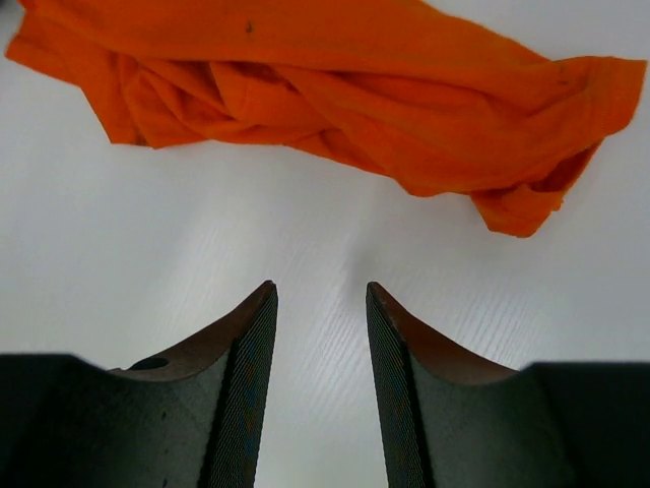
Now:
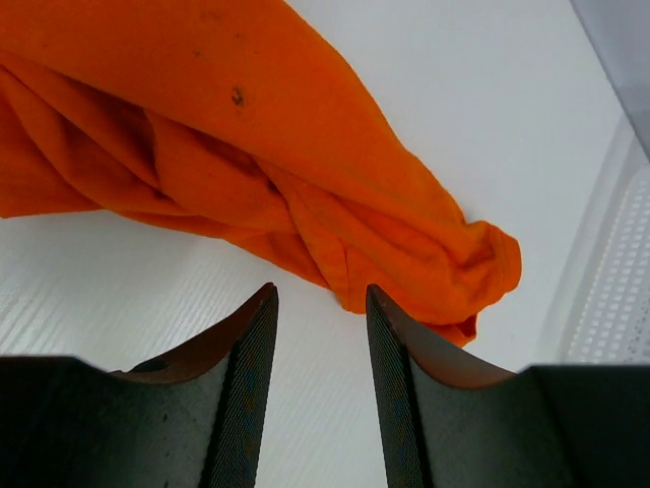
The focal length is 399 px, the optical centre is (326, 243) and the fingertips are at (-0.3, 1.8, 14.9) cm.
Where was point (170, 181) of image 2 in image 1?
[230, 105]
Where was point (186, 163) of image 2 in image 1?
[234, 88]
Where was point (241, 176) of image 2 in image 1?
[267, 85]
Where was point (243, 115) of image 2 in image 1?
[251, 37]
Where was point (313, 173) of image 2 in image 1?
[306, 60]
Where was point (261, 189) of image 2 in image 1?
[282, 90]
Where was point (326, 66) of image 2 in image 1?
out of view
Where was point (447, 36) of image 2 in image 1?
out of view
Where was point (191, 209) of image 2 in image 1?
[246, 122]
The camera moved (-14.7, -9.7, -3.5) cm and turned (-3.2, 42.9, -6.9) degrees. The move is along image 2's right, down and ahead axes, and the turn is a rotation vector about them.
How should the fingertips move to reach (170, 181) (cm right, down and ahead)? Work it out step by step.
Same point in image 1: (230, 105)
Lens distortion: small
Corrected for the turn = (230, 105) rotated by (3.2, -42.9, 6.9) degrees = (-243, -81)
Shift in x = -243 - 170 = -413 px
Pixels from centre = -243 - 326 = -569 px
Depth = (focal length · move right - pixels from centre · move ahead) / shift = (399 · (-14.7) - (-569) · (-3.5)) / (-413) = (-5865.3 - 1991.5) / (-413) = -7856.8 / (-413) = 19.0 cm
Right of the camera = (x - centre x) · depth / focal length = (170 - 326) · 19.0 / 399 = -7.4 cm
Down from the camera = (y - centre y) · depth / focal length = (181 - 243) · 19.0 / 399 = -3.0 cm
Offset = (right, down, depth) - fingertips = (-7.4, -3.0, 19.0) - (-0.3, 1.8, 14.9) = (-7.1, -4.8, 4.1) cm
Is that point where the fingertips would close? no
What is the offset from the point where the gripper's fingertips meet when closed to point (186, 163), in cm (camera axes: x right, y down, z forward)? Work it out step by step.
Same point in image 1: (234, 88)
Lens distortion: small
Corrected for the turn = (234, 88) rotated by (3.2, -42.9, 6.9) degrees = (-228, -106)
Shift in x = -228 - 186 = -414 px
Pixels from centre = -228 - 326 = -554 px
Depth = (focal length · move right - pixels from centre · move ahead) / shift = (399 · (-14.7) - (-554) · (-3.5)) / (-414) = (-5865.3 - 1939) / (-414) = -7804.3 / (-414) = 18.9 cm
Right of the camera = (x - centre x) · depth / focal length = (186 - 326) · 18.9 / 399 = -6.6 cm
Down from the camera = (y - centre y) · depth / focal length = (163 - 243) · 18.9 / 399 = -3.8 cm
Offset = (right, down, depth) - fingertips = (-6.6, -3.8, 18.9) - (-0.3, 1.8, 14.9) = (-6.3, -5.6, 4.0) cm
Is that point where the fingertips would close? no
